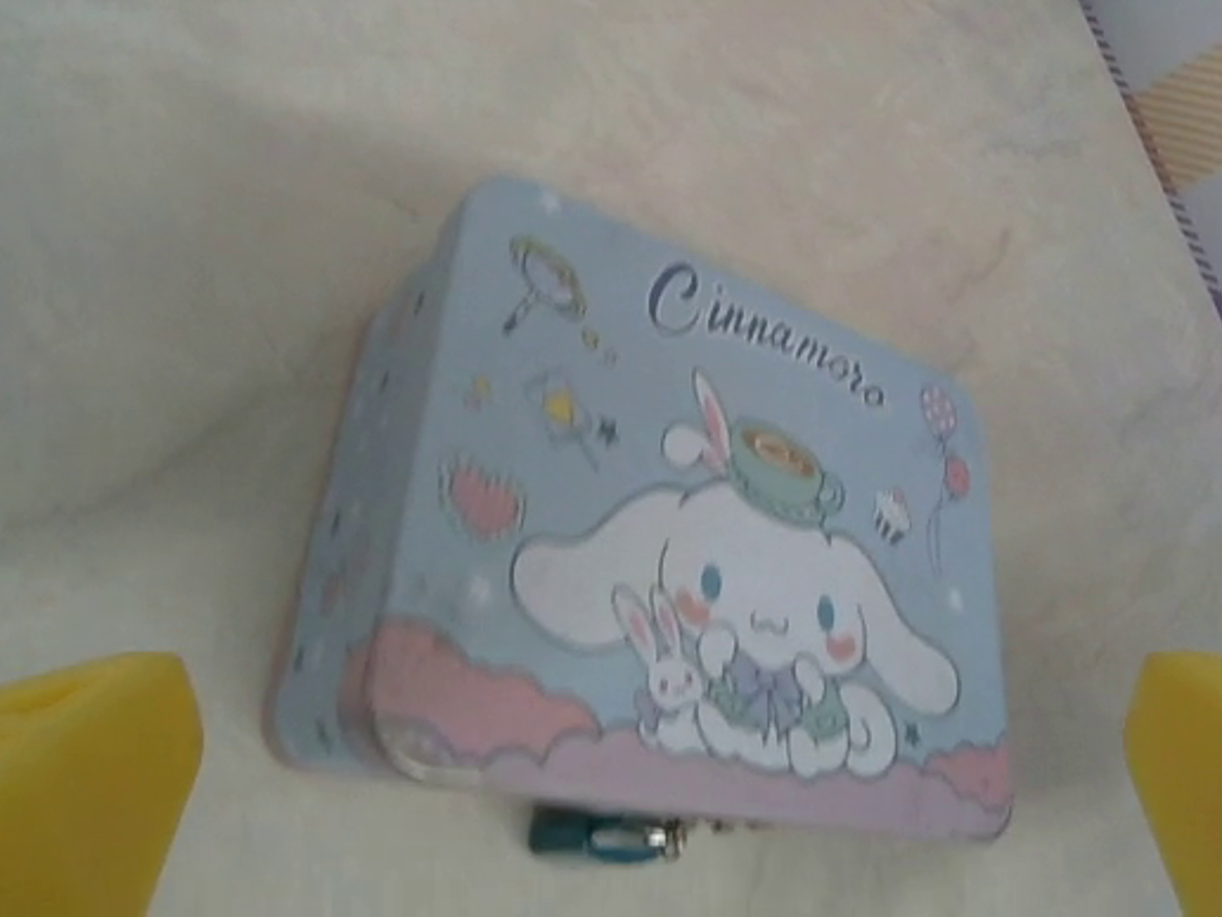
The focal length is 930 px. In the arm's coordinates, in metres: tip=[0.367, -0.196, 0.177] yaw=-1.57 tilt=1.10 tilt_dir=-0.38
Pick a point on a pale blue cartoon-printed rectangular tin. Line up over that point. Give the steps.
Pale blue cartoon-printed rectangular tin: at (650, 550)
Going straight down, the gripper lands at: (338, 780)
Error right in the picture ≈ 0.055 m
Error up in the picture ≈ 0.046 m
Picture right, in the arm's axes = (cos(yaw), sin(yaw)) = (cos(-1.57), sin(-1.57)) = (0.001, -1.000)
Picture up, in the arm's axes = (-sin(yaw), cos(yaw)) = (1.000, 0.001)
Move = error right * picture right + error up * picture up = 0.055 * (0.001, -1.000) + 0.046 * (1.000, 0.001) = (0.046, -0.055) m
New position = tip + move = (0.367, -0.196) + (0.046, -0.055) = (0.413, -0.251) m
Length of the move = sqrt(0.046^2 + (-0.055)^2) = 0.072 m
Already lined up (within 0.02 m)? 0.072 >= 0.02, so no
